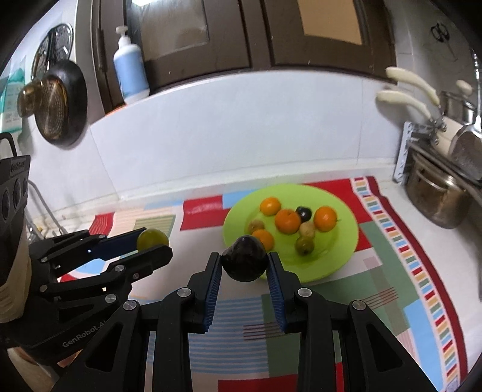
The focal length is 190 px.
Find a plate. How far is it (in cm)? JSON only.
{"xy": [346, 238], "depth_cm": 24.2}
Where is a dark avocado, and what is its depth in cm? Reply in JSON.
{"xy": [245, 261], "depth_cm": 10.4}
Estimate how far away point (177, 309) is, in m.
0.064
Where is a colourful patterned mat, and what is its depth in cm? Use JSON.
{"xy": [389, 256], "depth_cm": 21.6}
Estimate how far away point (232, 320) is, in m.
0.192
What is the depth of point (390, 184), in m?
0.358
